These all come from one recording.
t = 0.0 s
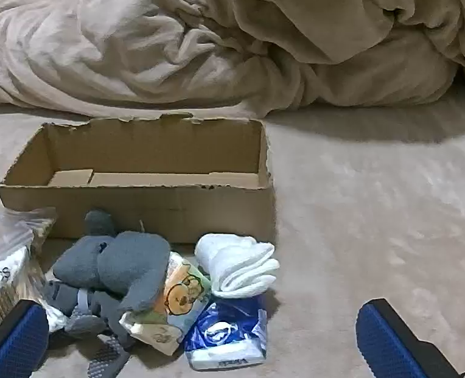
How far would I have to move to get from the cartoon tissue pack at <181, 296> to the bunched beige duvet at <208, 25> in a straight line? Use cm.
41.4
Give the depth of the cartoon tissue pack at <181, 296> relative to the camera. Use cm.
24.6
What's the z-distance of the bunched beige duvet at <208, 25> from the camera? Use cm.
51.6
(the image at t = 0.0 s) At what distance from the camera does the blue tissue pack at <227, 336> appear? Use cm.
25.5
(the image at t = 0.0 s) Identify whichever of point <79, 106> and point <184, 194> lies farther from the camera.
point <79, 106>
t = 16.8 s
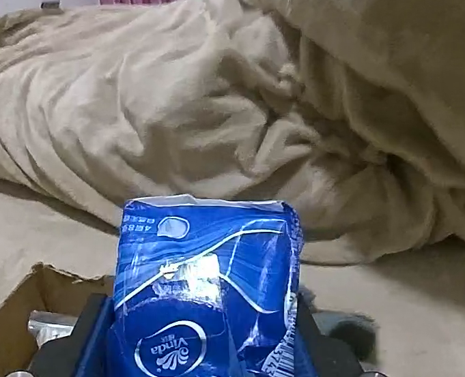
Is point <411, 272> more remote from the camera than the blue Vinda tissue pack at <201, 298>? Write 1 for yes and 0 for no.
1
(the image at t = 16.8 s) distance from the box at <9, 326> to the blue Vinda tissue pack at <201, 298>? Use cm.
22.7
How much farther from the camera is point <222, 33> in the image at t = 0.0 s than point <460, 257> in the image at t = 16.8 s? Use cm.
13.7
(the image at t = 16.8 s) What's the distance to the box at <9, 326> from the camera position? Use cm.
26.5
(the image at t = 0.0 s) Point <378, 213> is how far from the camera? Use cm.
36.8
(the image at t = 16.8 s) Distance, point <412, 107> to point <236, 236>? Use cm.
27.9
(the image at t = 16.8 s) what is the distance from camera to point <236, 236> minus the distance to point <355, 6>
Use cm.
-15.3
